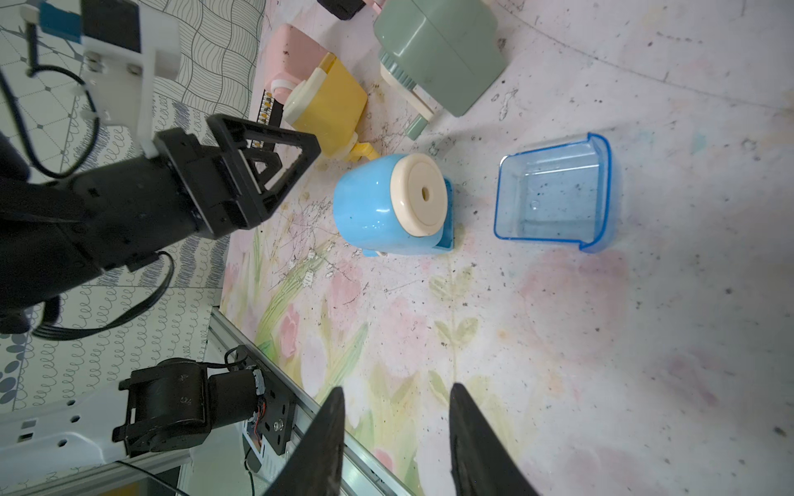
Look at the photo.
Query: Find the gripper displacement, left-right and up-down in the camera view, that aligns it with the blue sharpener. In centimetres, please. Round it.
Result: 1 centimeter to the left, then 3 centimeters up.
Query: The blue tray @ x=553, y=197 on the left side of the tool?
Result: No.
Query: Would the gripper still be short of the blue tray after advancing 20 centimeters in the direction it points?
Result: No.
Query: How far does the hand have to reach forward to get level with the blue sharpener in centimetres? Round it.
Result: 10 centimeters.
Query: In the gripper's own coordinates, how far up or down is the blue tray from its approach axis in centimetres? Round it.
Result: 3 centimeters up.
